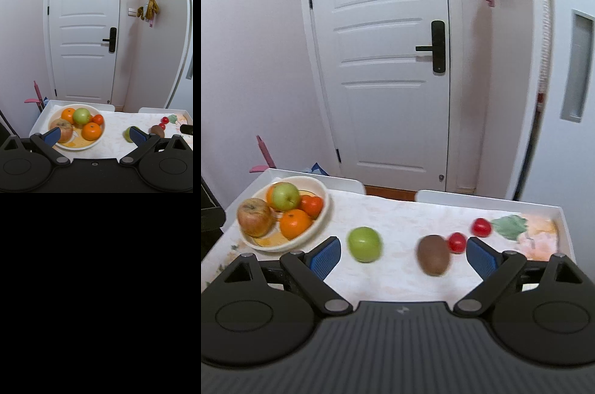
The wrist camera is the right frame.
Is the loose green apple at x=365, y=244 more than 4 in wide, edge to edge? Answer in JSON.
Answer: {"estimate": false}
